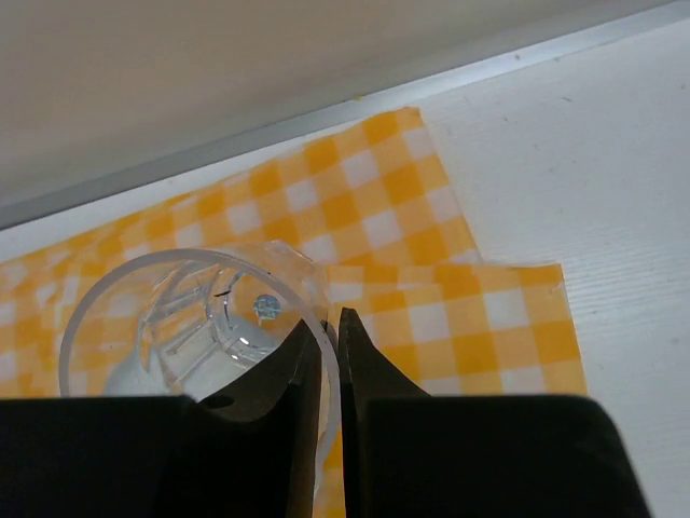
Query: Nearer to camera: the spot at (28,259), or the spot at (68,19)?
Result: The spot at (68,19).
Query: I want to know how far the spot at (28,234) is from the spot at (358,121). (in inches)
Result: 13.7 inches.
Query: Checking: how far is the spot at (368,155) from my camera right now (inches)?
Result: 13.0 inches.
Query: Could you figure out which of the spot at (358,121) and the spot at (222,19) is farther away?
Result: The spot at (358,121).
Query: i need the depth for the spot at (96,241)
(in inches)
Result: 15.2 inches.
